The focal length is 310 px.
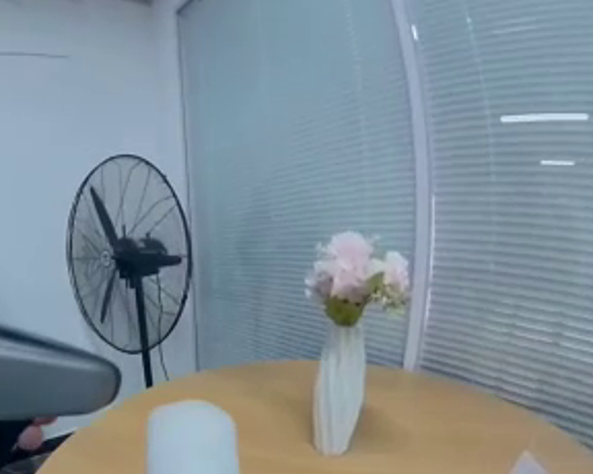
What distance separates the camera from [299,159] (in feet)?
3.649

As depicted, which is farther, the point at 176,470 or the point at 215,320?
the point at 215,320

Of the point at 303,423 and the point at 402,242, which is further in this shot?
the point at 402,242

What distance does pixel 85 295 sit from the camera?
3.949ft

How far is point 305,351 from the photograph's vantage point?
3.498 feet

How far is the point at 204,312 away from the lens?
1479 millimetres

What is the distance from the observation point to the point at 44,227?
3.900ft

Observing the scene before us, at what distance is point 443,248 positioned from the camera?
82.0 cm

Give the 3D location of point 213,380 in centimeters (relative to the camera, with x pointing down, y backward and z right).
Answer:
(33.9, -67.4, -18.9)

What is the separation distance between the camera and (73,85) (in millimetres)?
1348

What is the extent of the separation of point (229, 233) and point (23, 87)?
1267 mm

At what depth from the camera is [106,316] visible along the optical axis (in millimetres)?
1146

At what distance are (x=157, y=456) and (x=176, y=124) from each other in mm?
1719

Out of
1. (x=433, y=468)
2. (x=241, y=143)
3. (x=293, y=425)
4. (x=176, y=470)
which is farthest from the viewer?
(x=241, y=143)

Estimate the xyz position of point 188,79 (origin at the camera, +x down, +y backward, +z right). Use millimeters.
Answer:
(-815, -1520, -482)

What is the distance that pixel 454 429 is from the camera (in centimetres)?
52.1

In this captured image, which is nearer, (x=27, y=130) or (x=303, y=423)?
(x=303, y=423)

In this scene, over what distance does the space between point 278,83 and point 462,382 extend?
1.097m

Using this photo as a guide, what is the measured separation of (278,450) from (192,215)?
4.259 feet

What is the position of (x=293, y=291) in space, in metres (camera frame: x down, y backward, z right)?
(0.190, -1.122, -0.007)

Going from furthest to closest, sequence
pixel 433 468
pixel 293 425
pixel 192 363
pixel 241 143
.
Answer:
pixel 192 363
pixel 241 143
pixel 293 425
pixel 433 468

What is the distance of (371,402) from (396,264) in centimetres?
37.5

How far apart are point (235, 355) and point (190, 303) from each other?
0.399 m
